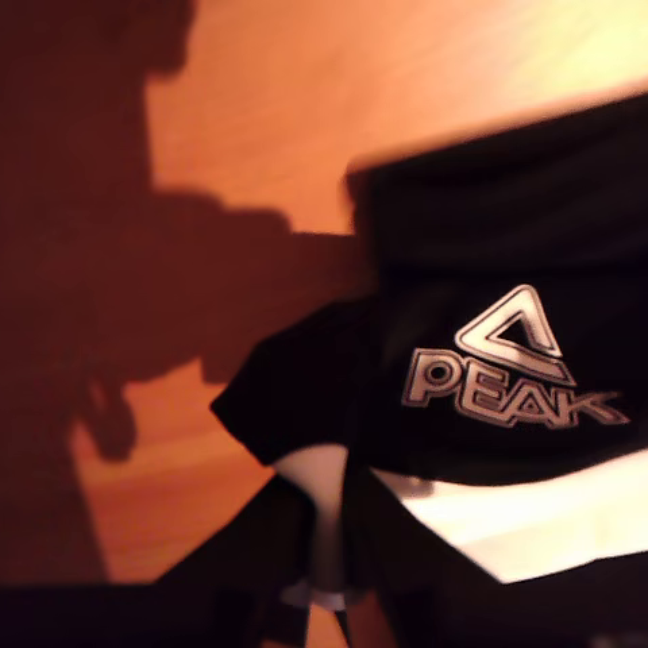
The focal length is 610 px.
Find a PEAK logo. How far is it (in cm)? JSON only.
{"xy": [442, 371], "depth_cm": 17.4}
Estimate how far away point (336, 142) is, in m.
0.18
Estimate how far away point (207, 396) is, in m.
0.23
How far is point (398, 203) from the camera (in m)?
0.18
